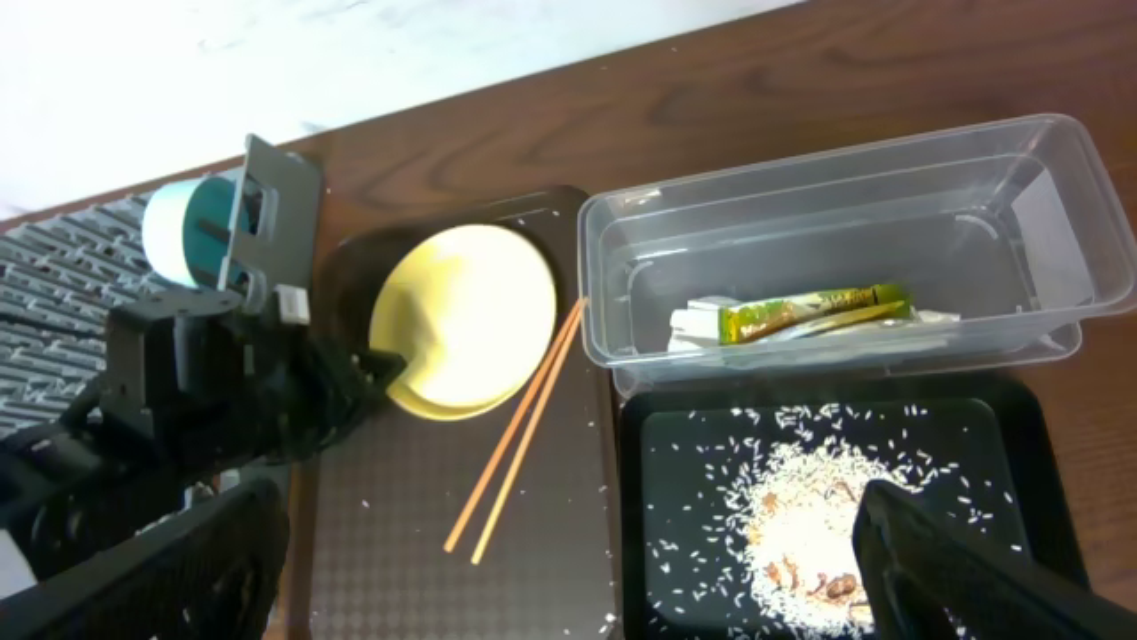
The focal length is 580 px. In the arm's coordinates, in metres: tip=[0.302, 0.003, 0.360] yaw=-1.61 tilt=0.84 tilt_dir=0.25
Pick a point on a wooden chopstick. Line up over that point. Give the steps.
Wooden chopstick: pixel (562, 338)
Going straight down, the gripper lands at: (719, 538)
Gap right in the image ≈ -0.120 m
Gap up in the image ≈ 0.163 m
Image right, in the arm's axes = (cos(yaw), sin(yaw)) = (cos(-1.61), sin(-1.61)) = (-0.039, -0.999)
Image up, in the arm's axes = (-sin(yaw), cos(yaw)) = (0.999, -0.039)
Move = gap right × image right + gap up × image up = -0.120 × (-0.039, -0.999) + 0.163 × (0.999, -0.039) = (0.168, 0.114) m
New position = tip + move = (0.302, 0.003) + (0.168, 0.114) = (0.470, 0.117) m
Length of the move = √(0.168² + 0.114²) = 0.203 m
Lined up before moving (within 0.02 m)? 0.203 ≥ 0.02, so no
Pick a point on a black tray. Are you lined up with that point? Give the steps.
Black tray: pixel (1001, 452)
Going straight down, the gripper lands at: (719, 538)
Gap right in the image ≈ 0.188 m
Gap up in the image ≈ 0.053 m
Image right, in the arm's axes = (cos(yaw), sin(yaw)) = (cos(-1.61), sin(-1.61)) = (-0.039, -0.999)
Image up, in the arm's axes = (-sin(yaw), cos(yaw)) = (0.999, -0.039)
Move = gap right × image right + gap up × image up = 0.188 × (-0.039, -0.999) + 0.053 × (0.999, -0.039) = (0.046, -0.190) m
New position = tip + move = (0.302, 0.003) + (0.046, -0.190) = (0.348, -0.187) m
Length of the move = √(0.046² + (-0.190)²) = 0.195 m
Lined up (within 0.02 m)? 0.195 ≥ 0.02, so no
